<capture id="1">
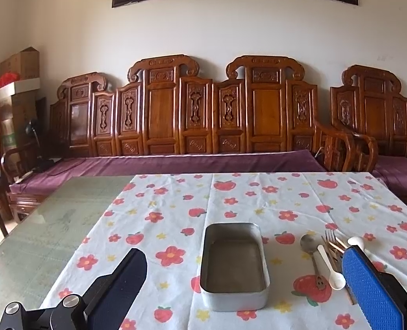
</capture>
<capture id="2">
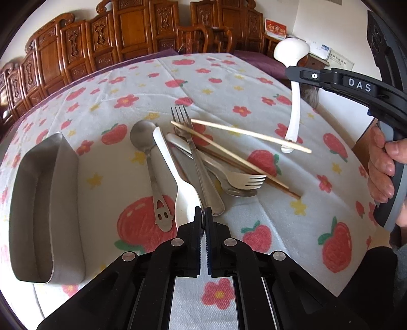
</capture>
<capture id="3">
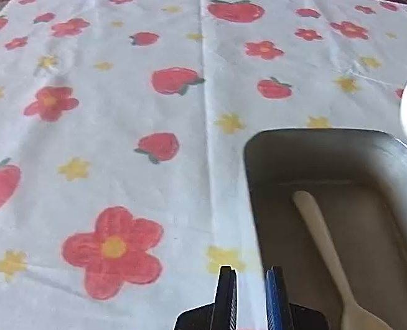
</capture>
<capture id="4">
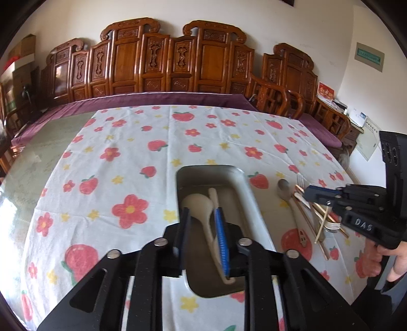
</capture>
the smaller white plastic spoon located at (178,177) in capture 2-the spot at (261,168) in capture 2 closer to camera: smaller white plastic spoon located at (178,177) in capture 2
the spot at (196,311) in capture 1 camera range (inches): 14.9
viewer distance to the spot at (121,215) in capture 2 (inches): 6.2
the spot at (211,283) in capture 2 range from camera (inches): 4.9
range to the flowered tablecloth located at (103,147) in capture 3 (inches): 12.5
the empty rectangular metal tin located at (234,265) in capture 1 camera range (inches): 19.1
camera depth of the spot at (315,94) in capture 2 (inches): 47.2
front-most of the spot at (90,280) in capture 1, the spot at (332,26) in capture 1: spot at (90,280) in capture 1
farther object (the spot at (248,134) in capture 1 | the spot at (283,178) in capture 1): spot at (248,134) in capture 1
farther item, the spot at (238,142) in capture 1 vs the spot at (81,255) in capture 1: spot at (238,142) in capture 1
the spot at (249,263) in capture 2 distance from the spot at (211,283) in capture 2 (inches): 3.7
